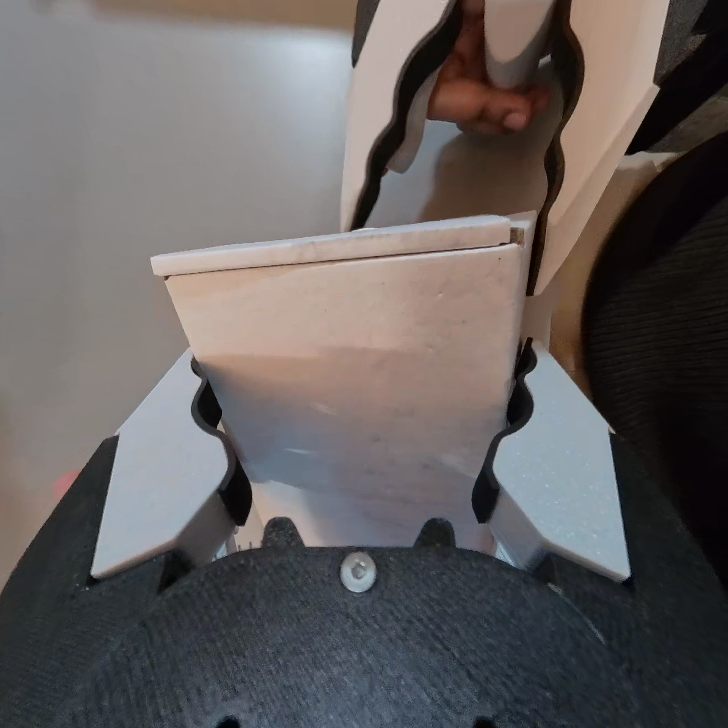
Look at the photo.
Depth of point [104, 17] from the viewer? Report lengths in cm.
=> 20.3
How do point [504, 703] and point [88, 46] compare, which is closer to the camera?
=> point [504, 703]
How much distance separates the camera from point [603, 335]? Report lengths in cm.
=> 25.6
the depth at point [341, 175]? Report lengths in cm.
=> 20.8
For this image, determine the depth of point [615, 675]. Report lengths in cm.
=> 4.0
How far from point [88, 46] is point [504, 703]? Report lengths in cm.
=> 36.2
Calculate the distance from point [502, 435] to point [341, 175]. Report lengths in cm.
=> 20.1
